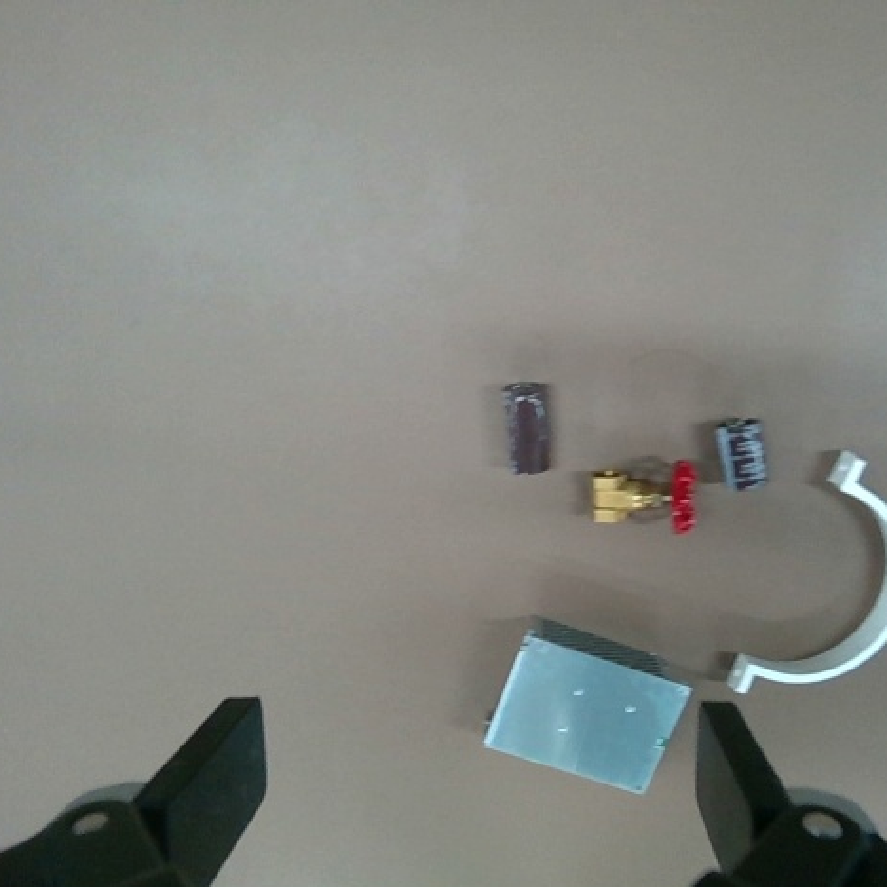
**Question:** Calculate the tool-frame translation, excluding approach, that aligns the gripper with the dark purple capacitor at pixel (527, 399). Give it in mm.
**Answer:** 10 millimeters to the right; 76 millimeters up

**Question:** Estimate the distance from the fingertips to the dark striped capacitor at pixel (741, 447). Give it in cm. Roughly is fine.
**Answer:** 39 centimeters

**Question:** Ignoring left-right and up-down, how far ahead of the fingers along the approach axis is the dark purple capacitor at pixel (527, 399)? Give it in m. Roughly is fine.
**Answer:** 0.36 meters

